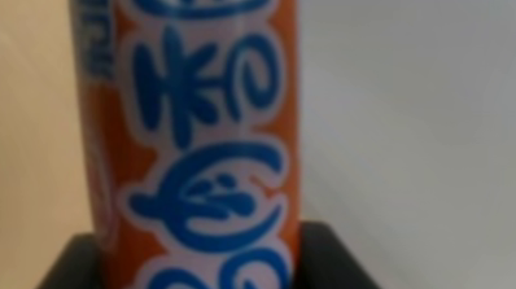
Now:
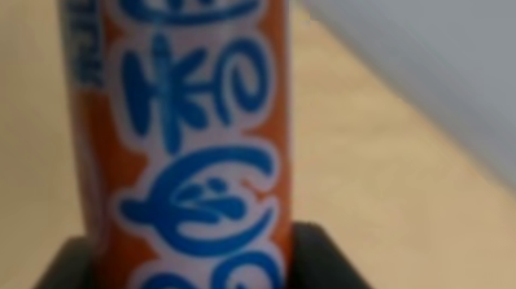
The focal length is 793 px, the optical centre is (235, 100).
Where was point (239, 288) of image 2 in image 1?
moved
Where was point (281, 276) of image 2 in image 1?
on the gripper
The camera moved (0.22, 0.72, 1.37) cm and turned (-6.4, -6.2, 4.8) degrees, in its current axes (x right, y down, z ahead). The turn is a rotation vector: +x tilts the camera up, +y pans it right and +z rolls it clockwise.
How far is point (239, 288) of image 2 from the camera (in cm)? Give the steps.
In image 1: it moved, so can't triangulate
Estimated depth ≈ 9.6 cm
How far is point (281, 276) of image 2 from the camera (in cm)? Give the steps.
In image 1: it moves with the camera, so can't triangulate
Estimated depth ≈ 10.0 cm
